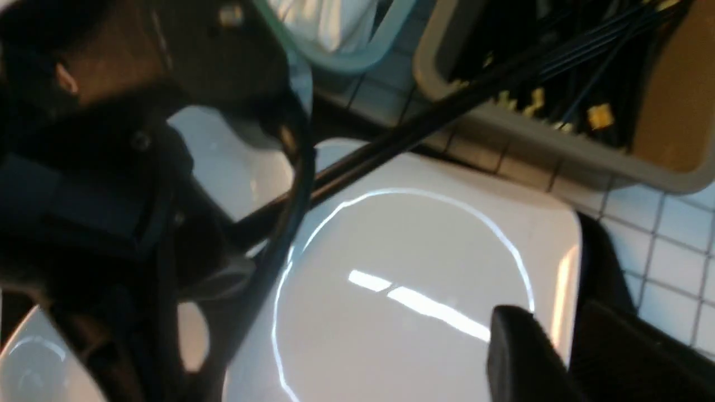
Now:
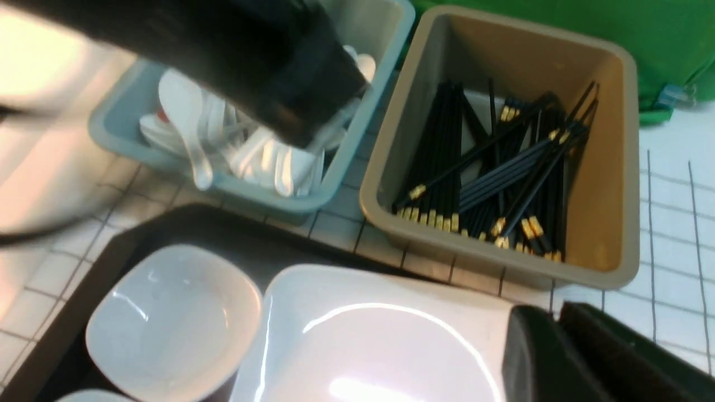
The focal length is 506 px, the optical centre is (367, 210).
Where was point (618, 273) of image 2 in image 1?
[693, 177]
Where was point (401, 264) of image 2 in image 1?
[446, 147]
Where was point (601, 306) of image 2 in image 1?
[657, 214]
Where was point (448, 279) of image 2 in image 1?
[495, 168]
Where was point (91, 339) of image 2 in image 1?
hidden
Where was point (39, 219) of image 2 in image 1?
hidden
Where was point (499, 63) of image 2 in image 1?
out of view
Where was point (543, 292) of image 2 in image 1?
[597, 192]
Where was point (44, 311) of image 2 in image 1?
hidden
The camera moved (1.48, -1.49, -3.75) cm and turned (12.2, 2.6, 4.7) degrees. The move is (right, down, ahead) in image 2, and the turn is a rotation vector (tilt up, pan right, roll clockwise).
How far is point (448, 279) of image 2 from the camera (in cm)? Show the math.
Same point in image 1: (495, 168)
Lens distortion: small
Corrected for the turn = (495, 168) rotated by (-12.2, -2.6, -4.7) degrees = (472, 267)
Parallax in x = 472 - 448 = 24 px
Pixels from centre = 472 - 367 = 105 px
Depth = (focal length * move right - pixels from centre * move ahead) / parallax = (506 * 1.48 - 105 * (-3.75)) / 24 = (748.88 - (-393.75)) / 24 = 1142.63 / 24 = 47.6 cm
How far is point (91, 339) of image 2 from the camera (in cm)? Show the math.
Same point in image 1: hidden, so can't triangulate
Estimated depth ≈ 39.9 cm
